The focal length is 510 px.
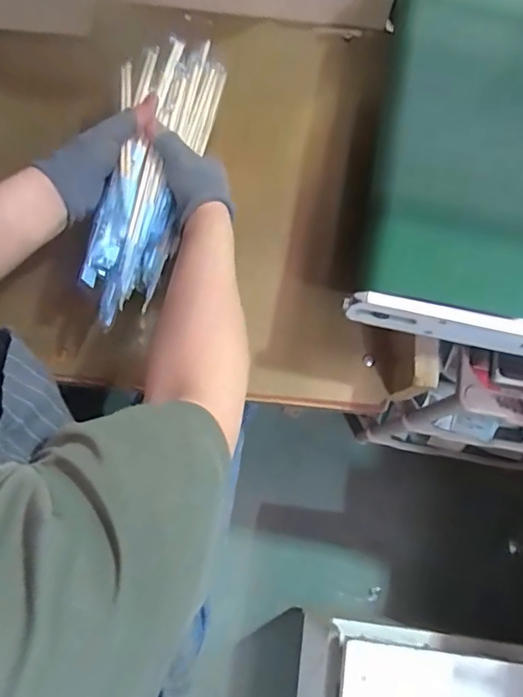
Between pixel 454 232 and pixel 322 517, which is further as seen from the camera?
pixel 322 517

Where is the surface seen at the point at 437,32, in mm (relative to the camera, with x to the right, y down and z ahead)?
(186, -335, 549)

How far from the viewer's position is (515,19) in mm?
540

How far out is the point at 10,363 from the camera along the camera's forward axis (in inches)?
10.48

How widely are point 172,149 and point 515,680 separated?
0.810m

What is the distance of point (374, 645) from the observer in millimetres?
724

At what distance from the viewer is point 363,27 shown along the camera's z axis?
2.147ft

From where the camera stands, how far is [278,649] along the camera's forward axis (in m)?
0.897

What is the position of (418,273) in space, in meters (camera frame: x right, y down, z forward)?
(0.149, -0.071, 0.491)

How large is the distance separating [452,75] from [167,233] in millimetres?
346

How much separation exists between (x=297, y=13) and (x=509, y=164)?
1.096 feet

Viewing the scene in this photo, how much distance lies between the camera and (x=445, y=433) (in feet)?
2.554

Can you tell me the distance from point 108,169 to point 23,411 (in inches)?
11.86

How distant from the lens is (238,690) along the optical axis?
0.882 meters

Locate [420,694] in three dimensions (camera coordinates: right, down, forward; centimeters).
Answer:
(21.8, 47.6, 70.8)

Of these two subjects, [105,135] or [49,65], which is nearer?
[105,135]

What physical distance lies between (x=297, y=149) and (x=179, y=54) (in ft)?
0.786

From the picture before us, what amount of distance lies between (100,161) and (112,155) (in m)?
0.014

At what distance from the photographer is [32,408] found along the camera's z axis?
10.47 inches

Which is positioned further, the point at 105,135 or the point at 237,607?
the point at 237,607

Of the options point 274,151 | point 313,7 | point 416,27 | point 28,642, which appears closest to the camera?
point 28,642

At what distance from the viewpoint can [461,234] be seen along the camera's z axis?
0.459 m

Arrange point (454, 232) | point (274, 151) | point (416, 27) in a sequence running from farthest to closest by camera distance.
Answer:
point (274, 151) > point (416, 27) > point (454, 232)
